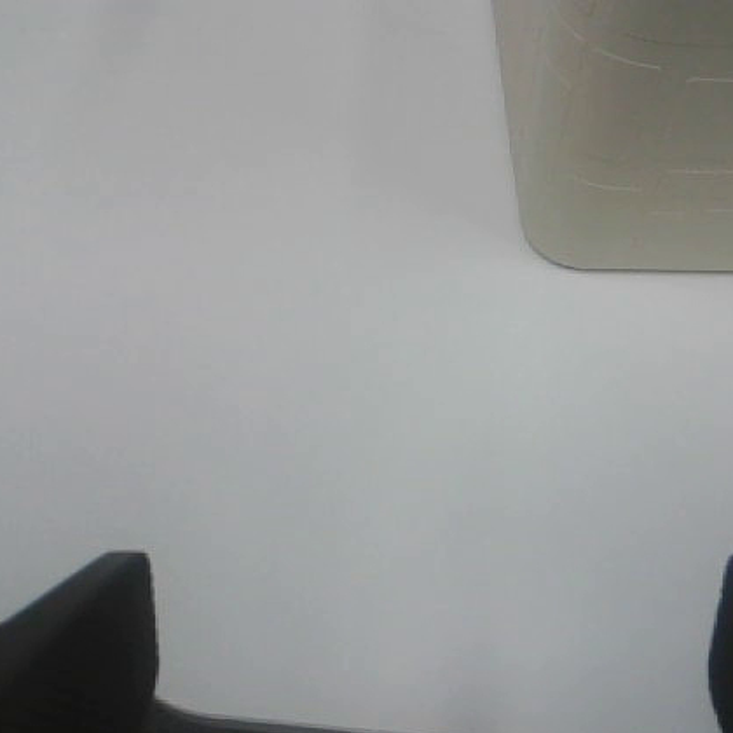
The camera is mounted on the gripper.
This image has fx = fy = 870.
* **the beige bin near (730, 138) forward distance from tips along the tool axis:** 11.0 inches
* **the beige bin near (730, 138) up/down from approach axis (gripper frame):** 1.5 inches up
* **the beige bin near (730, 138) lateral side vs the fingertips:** Right
